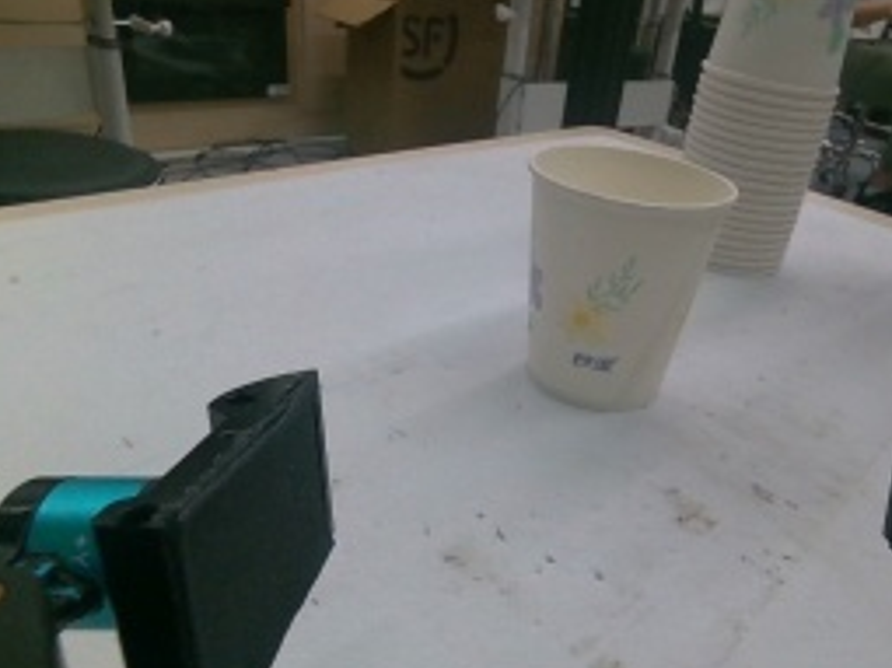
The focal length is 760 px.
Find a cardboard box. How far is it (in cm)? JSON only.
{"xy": [425, 33], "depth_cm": 238.1}
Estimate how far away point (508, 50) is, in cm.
223.4
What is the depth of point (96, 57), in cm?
167.9
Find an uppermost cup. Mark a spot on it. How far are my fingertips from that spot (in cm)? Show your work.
Where the fingertips would meet: pixel (607, 459), depth ≈ 11.4 cm
Uppermost cup: pixel (785, 26), depth ≈ 36.1 cm
Ahead = object depth − fingertip depth = 36.1 − 11.4 = 24.7 cm
Right of the fingertips ≈ 10.6 cm
Down from the fingertips ≈ -19.1 cm
Straight-line distance = √(ahead² + right² + down²) = √(24.7² + 10.6² + (-19.1)²) = 33.0 cm
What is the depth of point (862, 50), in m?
2.815
